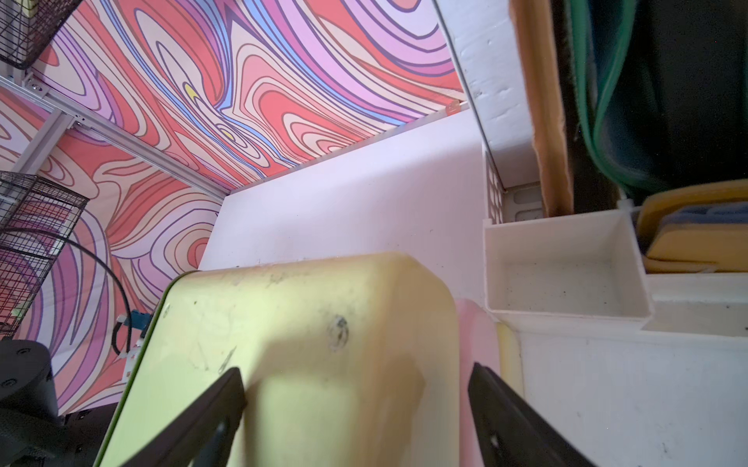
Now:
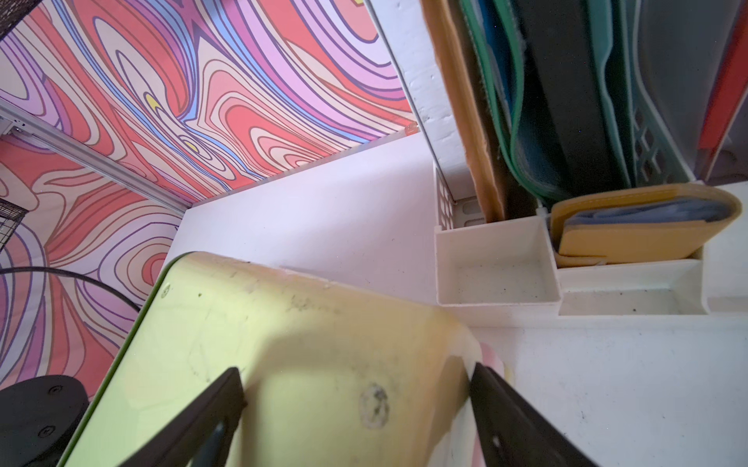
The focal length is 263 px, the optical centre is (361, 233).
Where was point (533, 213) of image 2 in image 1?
[613, 205]
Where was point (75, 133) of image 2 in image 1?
[126, 125]
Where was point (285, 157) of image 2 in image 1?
[318, 142]
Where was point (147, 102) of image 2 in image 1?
[186, 92]
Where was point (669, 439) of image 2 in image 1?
out of view
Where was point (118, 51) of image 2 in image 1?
[158, 43]
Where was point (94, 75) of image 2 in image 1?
[138, 68]
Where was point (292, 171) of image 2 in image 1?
[325, 157]
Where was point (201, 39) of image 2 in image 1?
[234, 23]
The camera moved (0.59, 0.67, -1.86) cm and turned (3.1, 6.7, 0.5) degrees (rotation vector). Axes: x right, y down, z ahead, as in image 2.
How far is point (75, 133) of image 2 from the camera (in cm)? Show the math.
Same point in image 1: (126, 125)
Lens distortion: small
Corrected for the turn = (126, 125) rotated by (-3.1, -6.7, -0.5) degrees = (69, 132)
Disparity in x = 69 - 75 = -6 px, too small to triangulate
Depth by eye ~ 62.2 cm
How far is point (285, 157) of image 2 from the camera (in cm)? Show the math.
Same point in image 1: (318, 142)
Lens distortion: small
Corrected for the turn = (318, 142) rotated by (-3.1, -6.7, -0.5) degrees = (286, 156)
Disparity in x = 286 - 285 = 1 px, too small to triangulate
Depth by eye ~ 58.0 cm
